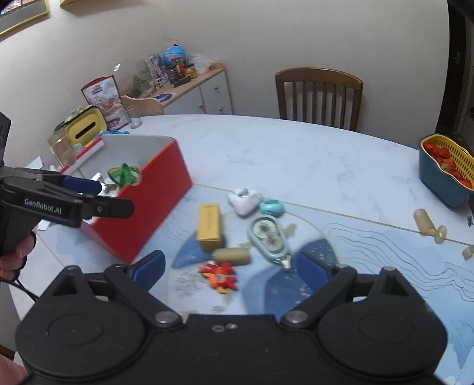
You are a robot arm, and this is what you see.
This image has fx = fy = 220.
Could you tell me the width of the yellow box at (209, 227) (centimetres)? -> 3.6 centimeters
Tell which is farther away: the desk at (341, 166) or the red box at (154, 189). -> the desk
Need the farther of the red snack bag at (104, 101) and the yellow box at (209, 227) from the camera. -> the red snack bag
How far off is the teardrop-shaped correction-tape dispenser at (268, 237) from the yellow box at (209, 227) (centimetres)? -> 8.6 centimeters
